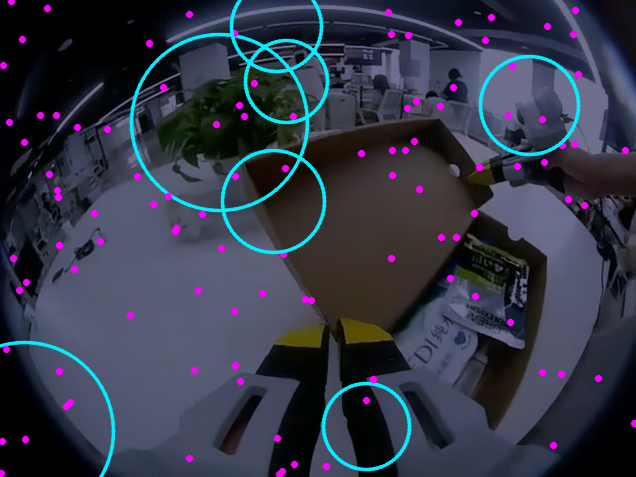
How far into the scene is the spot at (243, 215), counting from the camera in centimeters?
43.8 cm
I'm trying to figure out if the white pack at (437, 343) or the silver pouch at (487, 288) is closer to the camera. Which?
The white pack
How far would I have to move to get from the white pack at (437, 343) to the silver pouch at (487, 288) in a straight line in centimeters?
10.0 cm
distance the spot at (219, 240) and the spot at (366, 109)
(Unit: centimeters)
304.1 cm
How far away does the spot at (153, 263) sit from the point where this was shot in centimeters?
32.7 cm
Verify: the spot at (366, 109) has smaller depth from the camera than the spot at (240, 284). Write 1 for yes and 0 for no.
0
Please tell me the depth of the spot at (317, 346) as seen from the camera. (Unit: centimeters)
8.5 cm
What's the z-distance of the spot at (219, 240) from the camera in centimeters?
37.7 cm
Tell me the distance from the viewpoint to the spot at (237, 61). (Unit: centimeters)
424.7 cm
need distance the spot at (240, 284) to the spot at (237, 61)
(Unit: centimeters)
686.6 cm
